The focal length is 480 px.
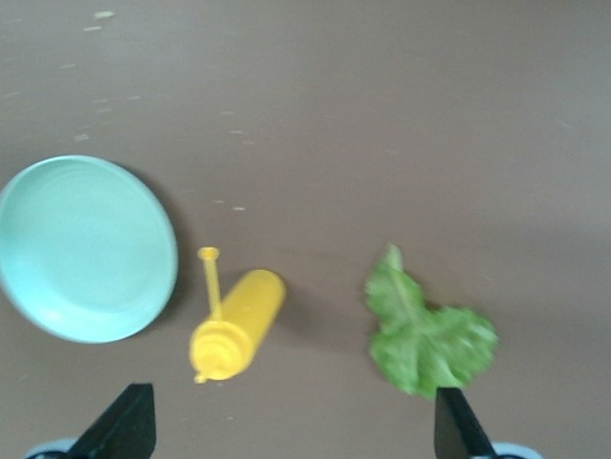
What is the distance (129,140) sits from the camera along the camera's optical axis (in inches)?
19.55

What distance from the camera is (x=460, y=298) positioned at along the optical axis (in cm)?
48.0

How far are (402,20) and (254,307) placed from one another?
0.292 m

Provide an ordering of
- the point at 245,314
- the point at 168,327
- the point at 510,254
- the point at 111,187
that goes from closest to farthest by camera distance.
the point at 245,314, the point at 510,254, the point at 111,187, the point at 168,327

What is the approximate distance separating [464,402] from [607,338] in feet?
1.400

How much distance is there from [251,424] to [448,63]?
438mm

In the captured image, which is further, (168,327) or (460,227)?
(168,327)

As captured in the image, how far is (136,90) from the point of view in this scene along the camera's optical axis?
48.4 cm

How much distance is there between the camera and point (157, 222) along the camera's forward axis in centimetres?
50.0

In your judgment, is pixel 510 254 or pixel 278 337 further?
pixel 278 337

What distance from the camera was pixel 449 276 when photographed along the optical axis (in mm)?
477

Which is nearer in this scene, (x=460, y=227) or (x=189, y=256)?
(x=460, y=227)

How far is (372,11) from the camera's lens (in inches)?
17.11

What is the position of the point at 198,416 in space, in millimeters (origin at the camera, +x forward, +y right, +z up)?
(557, -122, -214)

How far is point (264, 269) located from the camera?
0.505 metres

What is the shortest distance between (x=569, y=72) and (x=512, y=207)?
0.435 feet

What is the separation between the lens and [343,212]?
47.9cm

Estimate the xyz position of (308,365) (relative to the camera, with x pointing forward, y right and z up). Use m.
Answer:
(0.521, 0.004, -0.148)

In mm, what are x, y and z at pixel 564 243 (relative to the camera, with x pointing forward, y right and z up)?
(453, 253, -13)

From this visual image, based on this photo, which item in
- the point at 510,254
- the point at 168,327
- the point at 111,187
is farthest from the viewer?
the point at 168,327

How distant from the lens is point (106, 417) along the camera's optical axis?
0.129 m

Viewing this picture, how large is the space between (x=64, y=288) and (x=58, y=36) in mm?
264

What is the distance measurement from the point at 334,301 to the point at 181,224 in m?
0.179
